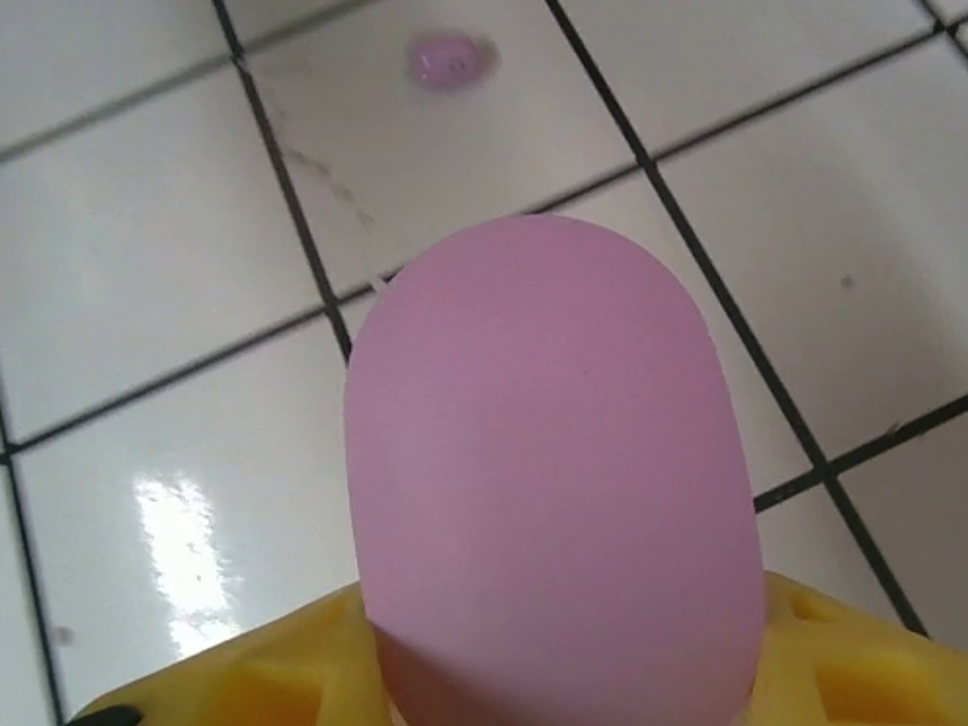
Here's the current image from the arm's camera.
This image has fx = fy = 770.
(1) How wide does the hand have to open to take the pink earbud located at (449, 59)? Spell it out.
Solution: One inch
